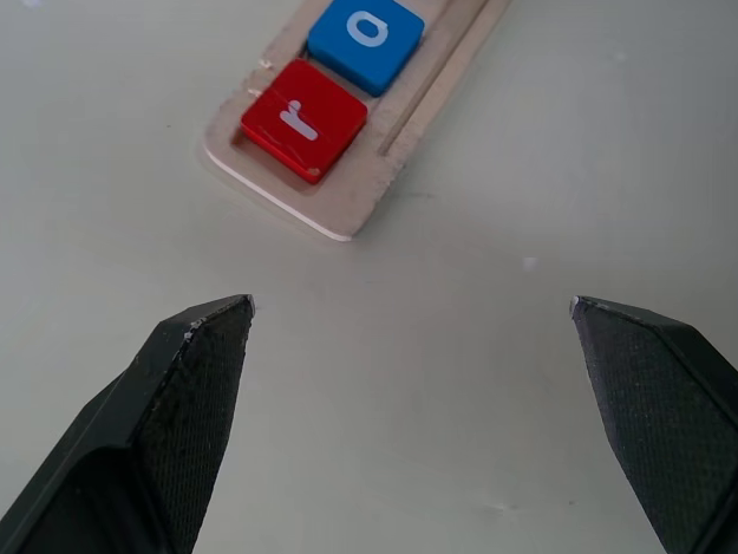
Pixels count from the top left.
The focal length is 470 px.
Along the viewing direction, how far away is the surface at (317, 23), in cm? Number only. 15.4
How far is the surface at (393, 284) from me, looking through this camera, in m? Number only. 0.154
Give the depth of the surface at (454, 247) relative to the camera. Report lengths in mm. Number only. 159
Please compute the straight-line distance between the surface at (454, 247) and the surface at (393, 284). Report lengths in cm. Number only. 2.5
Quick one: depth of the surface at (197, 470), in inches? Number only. 2.8
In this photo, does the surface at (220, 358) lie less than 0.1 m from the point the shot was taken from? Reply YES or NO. YES.
